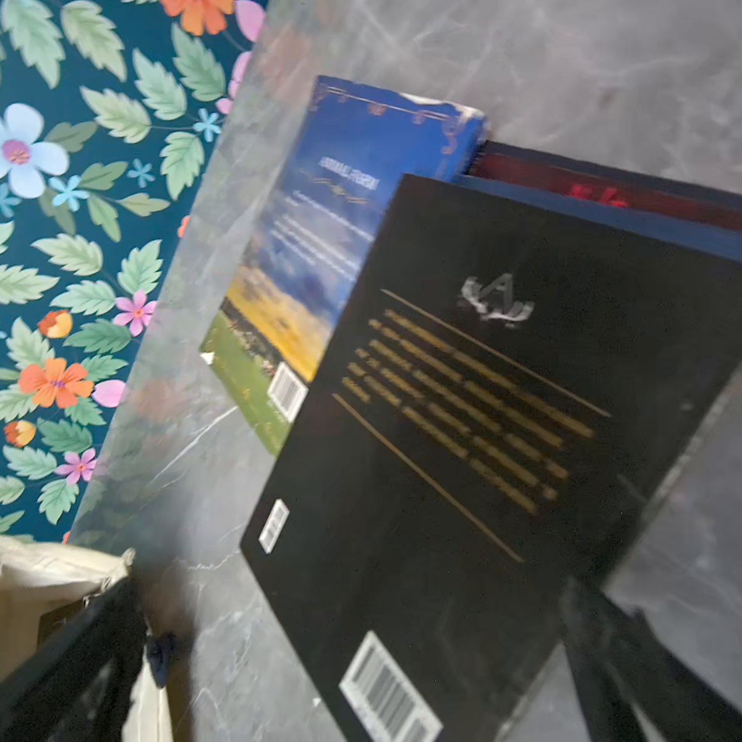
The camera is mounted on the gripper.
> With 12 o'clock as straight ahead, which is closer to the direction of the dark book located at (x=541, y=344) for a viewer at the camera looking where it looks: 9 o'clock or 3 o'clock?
3 o'clock
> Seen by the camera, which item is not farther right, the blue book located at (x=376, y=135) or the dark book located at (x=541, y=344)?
the blue book
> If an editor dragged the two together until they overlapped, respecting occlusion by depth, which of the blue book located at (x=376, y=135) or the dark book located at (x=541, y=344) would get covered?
the blue book
